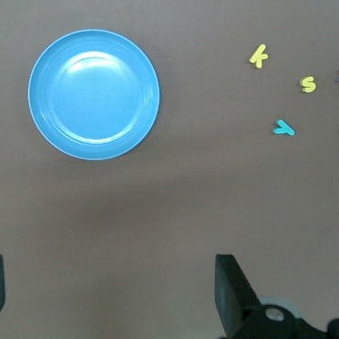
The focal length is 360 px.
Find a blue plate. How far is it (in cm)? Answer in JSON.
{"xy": [93, 93], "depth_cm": 56.0}
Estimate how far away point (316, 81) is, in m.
0.575
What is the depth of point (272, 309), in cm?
10.5
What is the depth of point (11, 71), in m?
0.556
